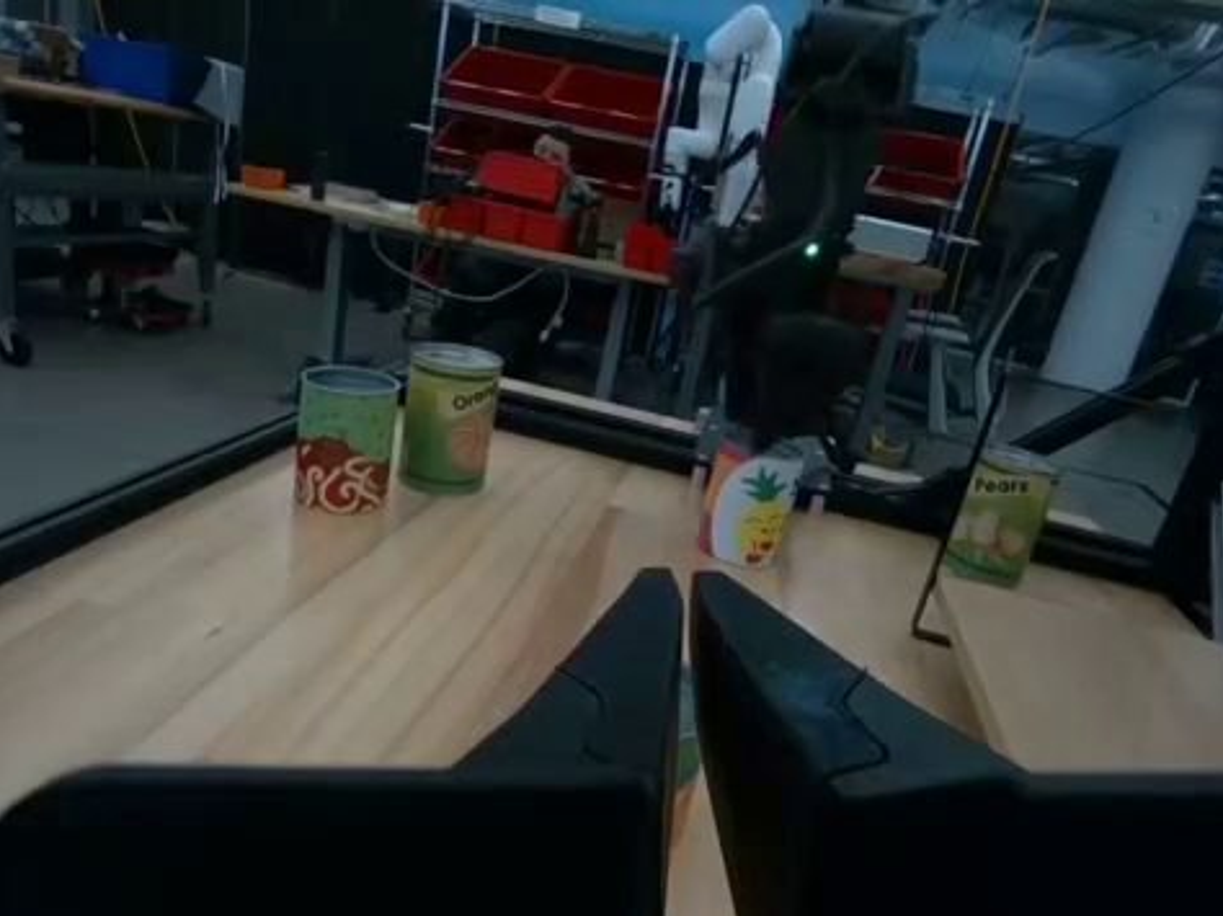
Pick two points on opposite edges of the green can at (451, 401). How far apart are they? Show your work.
Actual size ≈ 11.2 cm
Endpoints: (441, 494), (458, 345)
Apparent size = √((458 - 441)² + (494 - 345)²) = 150 px
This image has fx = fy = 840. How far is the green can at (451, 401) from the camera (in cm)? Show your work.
Depth = focal length · actual size / apparent size = 840 · 11.2 / 150 = 62.7 cm
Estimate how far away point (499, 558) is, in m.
0.545
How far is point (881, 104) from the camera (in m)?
0.502
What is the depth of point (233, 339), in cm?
403.2
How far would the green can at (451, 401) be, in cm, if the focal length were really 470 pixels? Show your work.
Depth = focal length · actual size / apparent size = 470 · 11.2 / 150 = 35.1 cm
